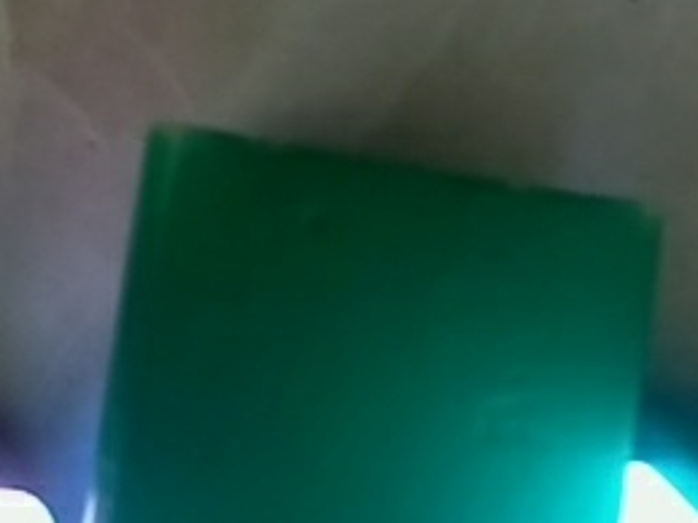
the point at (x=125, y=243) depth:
6.1cm
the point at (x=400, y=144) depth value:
6.0cm
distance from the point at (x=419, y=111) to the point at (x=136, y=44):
1.9cm
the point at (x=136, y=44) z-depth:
5.7cm
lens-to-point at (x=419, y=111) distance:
6.0cm
